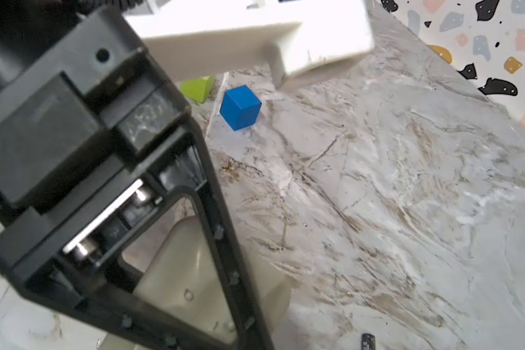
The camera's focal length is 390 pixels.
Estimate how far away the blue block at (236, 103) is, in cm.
39.9
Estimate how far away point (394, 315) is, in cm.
32.6
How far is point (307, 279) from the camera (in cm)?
32.8
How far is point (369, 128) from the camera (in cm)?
47.3
